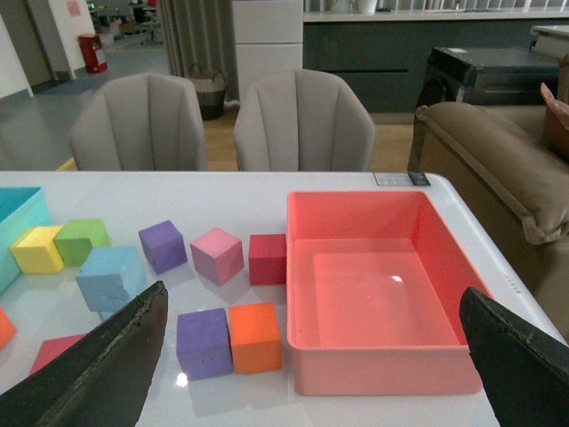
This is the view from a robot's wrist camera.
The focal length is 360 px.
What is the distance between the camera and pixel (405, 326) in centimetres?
50.5
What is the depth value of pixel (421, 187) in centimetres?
86.1
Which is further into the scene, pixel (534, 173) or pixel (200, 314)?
pixel (534, 173)
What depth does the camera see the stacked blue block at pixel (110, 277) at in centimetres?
46.0
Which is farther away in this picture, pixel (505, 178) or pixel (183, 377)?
pixel (505, 178)
